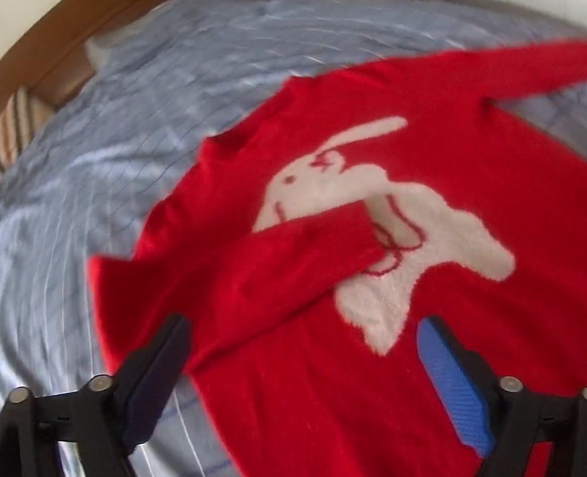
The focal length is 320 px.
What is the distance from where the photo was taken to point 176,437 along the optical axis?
0.188 m

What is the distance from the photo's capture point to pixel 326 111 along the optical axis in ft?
1.092

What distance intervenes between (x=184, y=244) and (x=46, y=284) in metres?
0.292

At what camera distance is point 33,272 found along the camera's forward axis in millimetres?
422

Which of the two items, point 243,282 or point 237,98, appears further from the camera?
point 237,98

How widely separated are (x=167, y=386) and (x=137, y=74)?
44.36 inches

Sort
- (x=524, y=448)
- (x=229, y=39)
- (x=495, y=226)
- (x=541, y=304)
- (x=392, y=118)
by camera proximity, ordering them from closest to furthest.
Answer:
(x=524, y=448) → (x=541, y=304) → (x=495, y=226) → (x=392, y=118) → (x=229, y=39)

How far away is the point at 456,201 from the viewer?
0.211 metres

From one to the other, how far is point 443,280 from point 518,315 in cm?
5.4

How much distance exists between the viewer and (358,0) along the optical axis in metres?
0.534

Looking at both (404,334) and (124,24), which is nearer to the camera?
(404,334)

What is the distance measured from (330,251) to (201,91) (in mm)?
457

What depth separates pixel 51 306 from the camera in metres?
0.338

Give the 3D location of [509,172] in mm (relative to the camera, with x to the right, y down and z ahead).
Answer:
(168, -51, 204)

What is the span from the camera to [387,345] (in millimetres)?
175

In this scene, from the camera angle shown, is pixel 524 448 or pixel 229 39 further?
pixel 229 39

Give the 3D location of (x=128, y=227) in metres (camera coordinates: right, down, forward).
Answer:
(-0.208, -0.013, 0.365)

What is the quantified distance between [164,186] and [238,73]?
27.2 centimetres

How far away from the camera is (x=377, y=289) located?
0.635 ft

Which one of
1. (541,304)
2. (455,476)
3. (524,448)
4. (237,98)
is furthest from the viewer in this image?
(237,98)

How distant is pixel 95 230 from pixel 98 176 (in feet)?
0.584

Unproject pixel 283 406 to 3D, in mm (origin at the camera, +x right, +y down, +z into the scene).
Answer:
(-7, 103, 177)

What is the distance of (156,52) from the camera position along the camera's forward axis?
966mm
